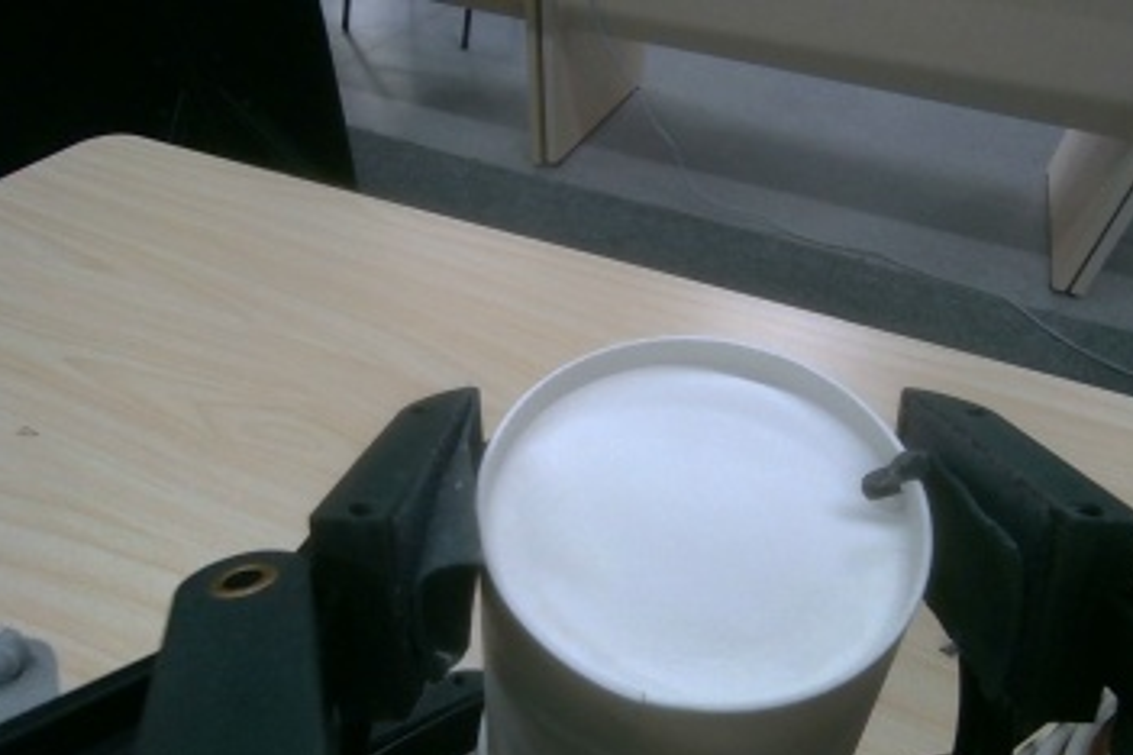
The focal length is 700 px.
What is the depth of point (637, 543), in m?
0.08
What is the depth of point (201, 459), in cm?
26.7
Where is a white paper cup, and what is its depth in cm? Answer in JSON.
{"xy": [705, 579], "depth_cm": 8.0}
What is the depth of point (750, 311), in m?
0.35
